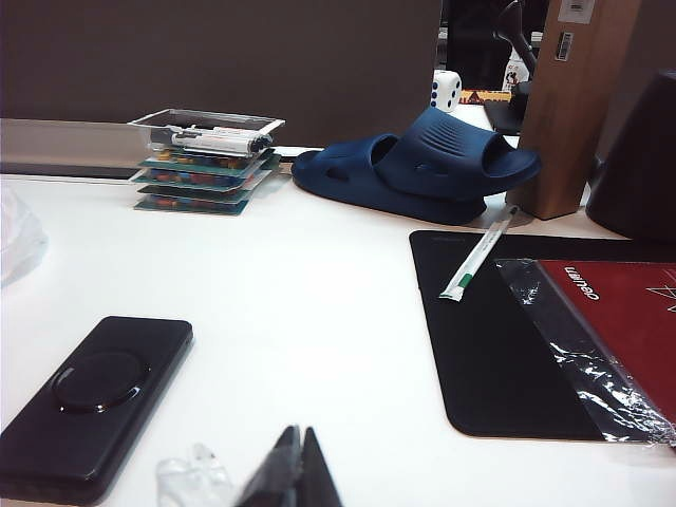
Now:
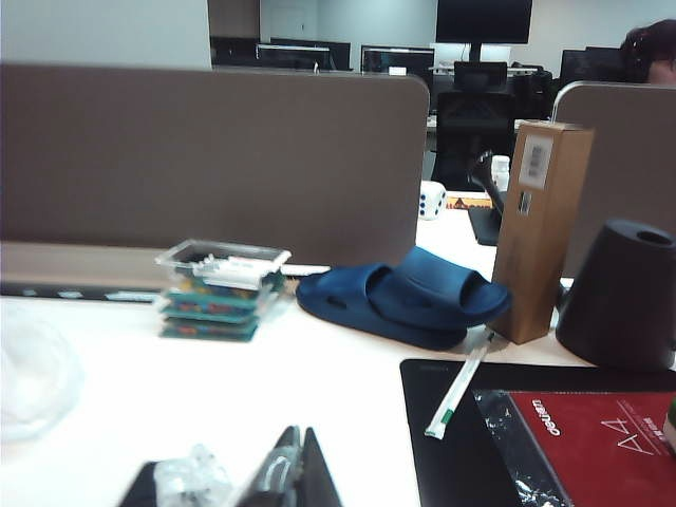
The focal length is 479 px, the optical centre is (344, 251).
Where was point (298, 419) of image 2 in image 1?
[292, 284]
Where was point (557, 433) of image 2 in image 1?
[595, 298]
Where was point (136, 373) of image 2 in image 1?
[106, 240]
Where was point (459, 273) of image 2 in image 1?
[482, 134]
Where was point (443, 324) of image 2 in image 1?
[460, 192]
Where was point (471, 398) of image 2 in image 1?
[492, 266]
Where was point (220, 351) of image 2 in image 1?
[203, 222]
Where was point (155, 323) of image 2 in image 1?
[129, 197]
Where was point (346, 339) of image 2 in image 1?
[348, 214]
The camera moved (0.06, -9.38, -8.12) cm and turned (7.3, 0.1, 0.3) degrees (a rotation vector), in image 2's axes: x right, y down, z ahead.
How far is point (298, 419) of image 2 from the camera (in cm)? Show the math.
Match in image 1: (292, 284)
Lens distortion: small
With the camera's turn undone = (292, 284) rotated by (-7.3, -0.1, -0.3) degrees = (291, 346)
Parallax in y = 346 - 419 = -73 px
Pixels from centre = 346 - 251 = 95 px
Depth = (focal length · move down - pixels from centre · move ahead) / parallax = (479 · (-9.38) - 95 · (-8.12)) / (-73) = (-4493.02 - (-771.4)) / (-73) = -3721.62 / (-73) = 51.0 cm
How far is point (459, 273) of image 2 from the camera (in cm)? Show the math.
Match in image 1: (482, 134)
Lens distortion: small
With the camera's turn undone = (482, 134) rotated by (-7.3, -0.1, -0.3) degrees = (478, 196)
Parallax in y = 196 - 273 = -77 px
Pixels from centre = 196 - 251 = -55 px
Depth = (focal length · move down - pixels from centre · move ahead) / parallax = (479 · (-9.38) - (-55) · (-8.12)) / (-77) = (-4493.02 - 446.6) / (-77) = -4939.62 / (-77) = 64.2 cm
